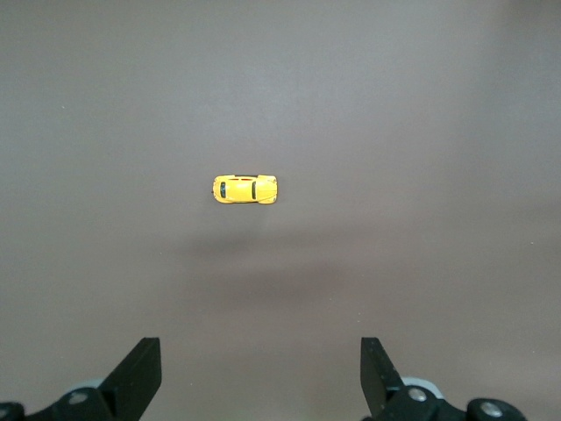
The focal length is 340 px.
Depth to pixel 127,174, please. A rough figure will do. Roughly 57 centimeters.
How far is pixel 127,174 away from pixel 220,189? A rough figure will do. Roughly 16 centimeters.
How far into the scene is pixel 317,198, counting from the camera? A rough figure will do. Roughly 59 centimeters.
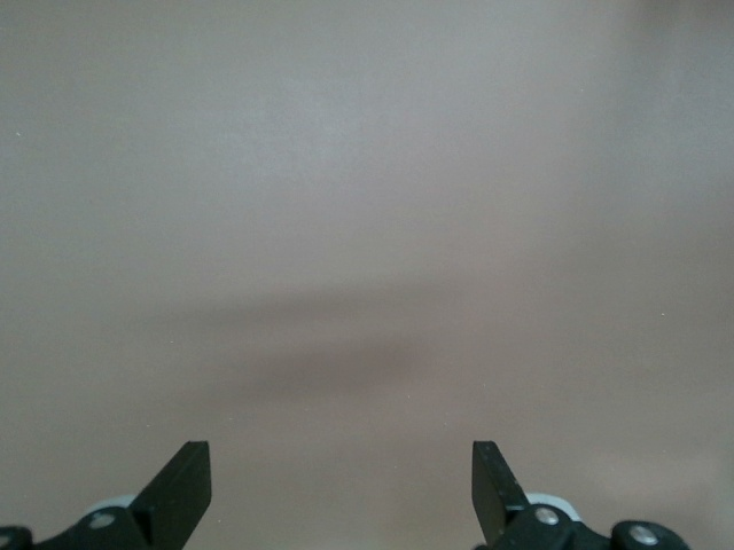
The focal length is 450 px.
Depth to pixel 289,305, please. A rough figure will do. Roughly 56 centimeters.
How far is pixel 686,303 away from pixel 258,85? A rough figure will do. Roughly 64 centimeters.
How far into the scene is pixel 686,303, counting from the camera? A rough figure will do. Roughly 62 centimeters.
